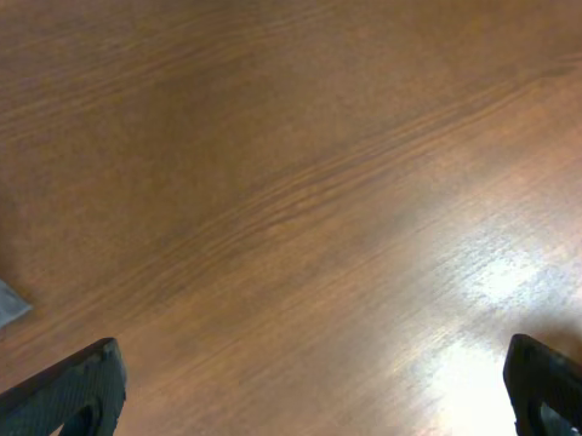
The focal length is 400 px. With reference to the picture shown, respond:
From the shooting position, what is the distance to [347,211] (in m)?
0.379

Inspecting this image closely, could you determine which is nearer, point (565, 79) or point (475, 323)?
point (475, 323)

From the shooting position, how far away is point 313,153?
14.93 inches

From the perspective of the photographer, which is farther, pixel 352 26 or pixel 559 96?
pixel 559 96

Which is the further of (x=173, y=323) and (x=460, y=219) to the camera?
(x=460, y=219)

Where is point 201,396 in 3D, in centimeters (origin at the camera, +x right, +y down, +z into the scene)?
(-7.3, 14.8, 33.0)

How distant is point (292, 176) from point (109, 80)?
17.8 cm

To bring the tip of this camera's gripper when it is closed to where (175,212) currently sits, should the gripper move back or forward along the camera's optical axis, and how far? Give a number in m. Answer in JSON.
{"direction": "forward", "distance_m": 0.250}

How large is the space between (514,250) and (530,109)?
0.562 feet

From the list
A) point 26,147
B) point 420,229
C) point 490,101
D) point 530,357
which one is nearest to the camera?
point 530,357

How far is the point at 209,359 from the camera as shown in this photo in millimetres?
335

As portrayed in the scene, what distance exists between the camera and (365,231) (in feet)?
1.247

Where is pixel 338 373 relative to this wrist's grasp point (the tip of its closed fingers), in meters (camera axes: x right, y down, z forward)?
(0.038, 0.108, 0.261)

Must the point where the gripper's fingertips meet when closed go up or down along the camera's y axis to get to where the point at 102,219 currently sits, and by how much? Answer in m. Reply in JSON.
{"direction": "up", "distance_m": 0.032}

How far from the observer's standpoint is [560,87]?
1.513ft

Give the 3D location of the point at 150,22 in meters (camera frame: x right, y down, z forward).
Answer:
(-0.126, -0.177, 0.362)

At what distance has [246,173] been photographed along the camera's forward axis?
0.363 meters

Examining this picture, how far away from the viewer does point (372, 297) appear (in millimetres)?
373

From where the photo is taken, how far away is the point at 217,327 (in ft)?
1.115

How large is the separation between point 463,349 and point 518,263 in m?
0.115

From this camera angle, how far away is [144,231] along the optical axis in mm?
338

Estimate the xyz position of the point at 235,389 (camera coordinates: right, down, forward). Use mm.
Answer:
(-46, 145, 336)

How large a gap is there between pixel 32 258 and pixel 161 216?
0.100m

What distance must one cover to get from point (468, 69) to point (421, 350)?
1.028 feet

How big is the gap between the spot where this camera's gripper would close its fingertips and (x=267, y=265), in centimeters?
26.2

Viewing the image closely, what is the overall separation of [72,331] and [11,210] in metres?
0.105

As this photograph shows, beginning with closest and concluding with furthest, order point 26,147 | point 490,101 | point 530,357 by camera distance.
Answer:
1. point 530,357
2. point 26,147
3. point 490,101
